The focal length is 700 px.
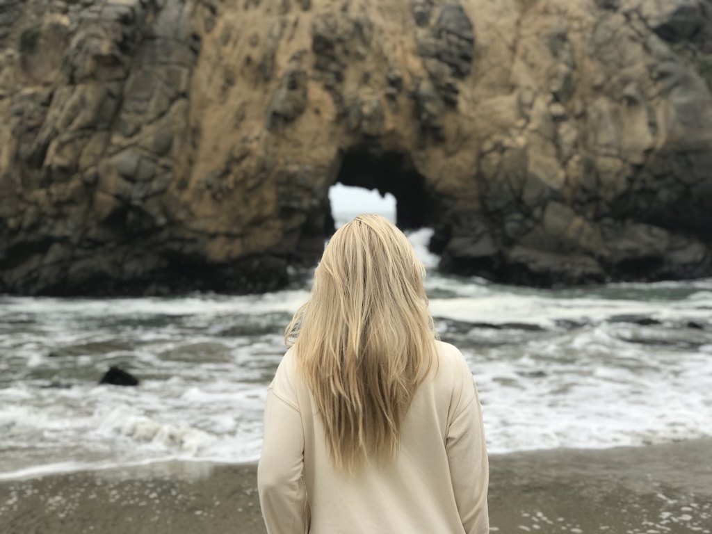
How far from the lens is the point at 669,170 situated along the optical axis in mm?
17172

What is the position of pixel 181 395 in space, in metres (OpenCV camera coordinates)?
(-1.77, 1.30, 7.14)

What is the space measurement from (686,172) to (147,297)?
13123 millimetres

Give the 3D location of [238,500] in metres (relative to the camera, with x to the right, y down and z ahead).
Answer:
(-0.71, 1.42, 4.27)

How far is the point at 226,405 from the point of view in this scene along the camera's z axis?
265 inches

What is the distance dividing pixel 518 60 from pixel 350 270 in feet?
59.8

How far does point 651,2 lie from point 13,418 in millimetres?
17840

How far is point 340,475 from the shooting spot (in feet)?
5.19

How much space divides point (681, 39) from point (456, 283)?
27.8ft

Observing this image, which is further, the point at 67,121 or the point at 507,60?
the point at 507,60

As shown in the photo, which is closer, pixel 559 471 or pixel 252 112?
pixel 559 471

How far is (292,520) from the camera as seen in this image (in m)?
1.62

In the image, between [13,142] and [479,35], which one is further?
[479,35]

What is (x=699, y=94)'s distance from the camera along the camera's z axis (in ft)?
56.3

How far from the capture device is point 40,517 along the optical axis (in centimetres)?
404

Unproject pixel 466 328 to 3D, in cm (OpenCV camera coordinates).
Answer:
(184, 102, 1167)

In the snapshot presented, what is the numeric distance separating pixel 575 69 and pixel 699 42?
3.25 metres

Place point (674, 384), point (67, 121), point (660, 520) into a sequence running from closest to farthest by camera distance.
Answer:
1. point (660, 520)
2. point (674, 384)
3. point (67, 121)

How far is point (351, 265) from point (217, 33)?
633 inches

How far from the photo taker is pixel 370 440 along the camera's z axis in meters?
1.56

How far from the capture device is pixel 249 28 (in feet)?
54.4

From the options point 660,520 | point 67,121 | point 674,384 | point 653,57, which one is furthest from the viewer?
point 653,57

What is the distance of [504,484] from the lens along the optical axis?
4.51 metres
